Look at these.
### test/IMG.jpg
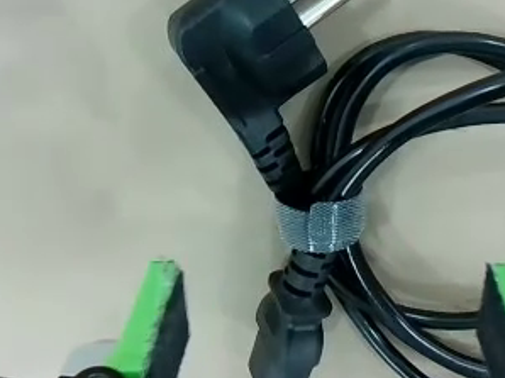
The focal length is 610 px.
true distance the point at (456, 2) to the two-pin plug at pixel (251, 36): 6.2 cm
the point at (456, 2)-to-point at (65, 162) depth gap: 4.6 cm
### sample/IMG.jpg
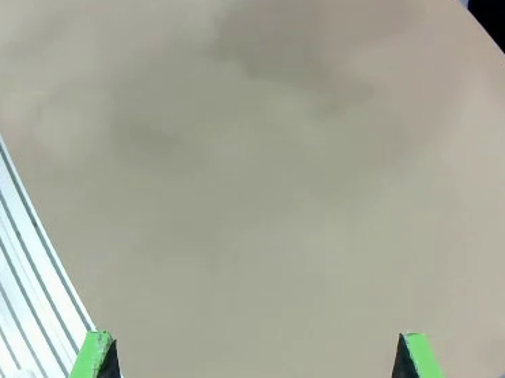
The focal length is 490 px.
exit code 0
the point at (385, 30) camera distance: 58.2 cm
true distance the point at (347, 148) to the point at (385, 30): 17.2 cm
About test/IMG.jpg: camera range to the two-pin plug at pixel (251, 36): 14.4 cm
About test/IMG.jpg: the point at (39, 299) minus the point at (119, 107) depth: 4.0 cm
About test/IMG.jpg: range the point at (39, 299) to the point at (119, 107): 9.1 cm
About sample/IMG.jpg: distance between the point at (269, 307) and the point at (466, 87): 35.8 cm
